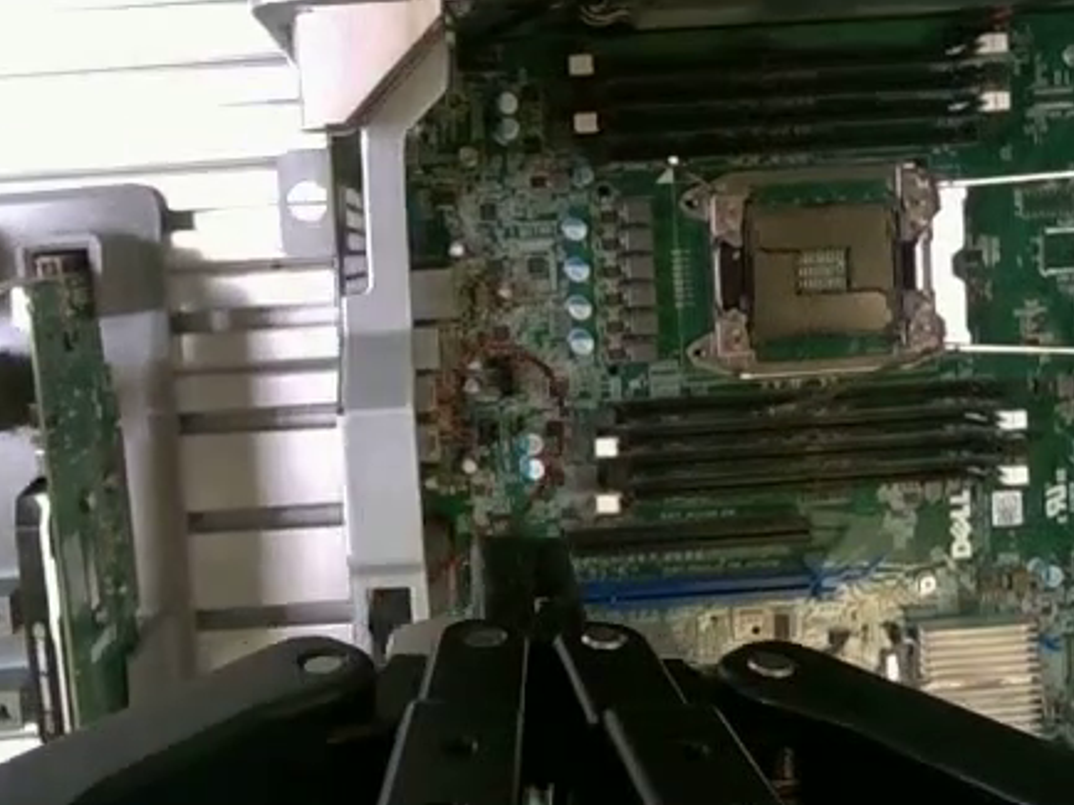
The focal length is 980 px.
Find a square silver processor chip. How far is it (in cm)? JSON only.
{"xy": [817, 248], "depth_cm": 36.3}
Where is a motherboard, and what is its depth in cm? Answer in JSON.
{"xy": [805, 318], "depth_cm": 36.4}
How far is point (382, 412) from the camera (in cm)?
21.3
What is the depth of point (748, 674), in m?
0.10
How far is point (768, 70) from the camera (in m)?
0.36
